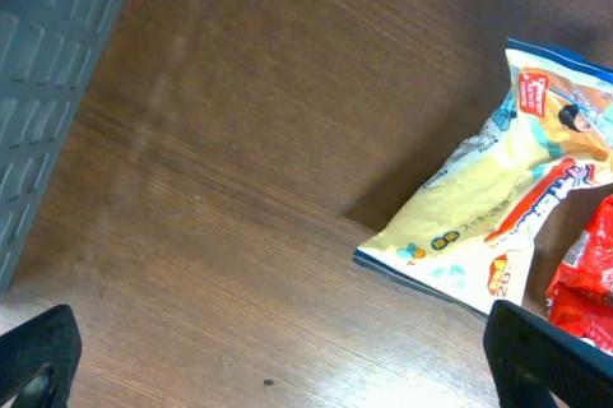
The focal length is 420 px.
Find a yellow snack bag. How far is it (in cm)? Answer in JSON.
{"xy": [580, 126], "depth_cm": 23.4}
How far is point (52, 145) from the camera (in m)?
0.276
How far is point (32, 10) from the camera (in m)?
0.178
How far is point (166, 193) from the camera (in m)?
0.316
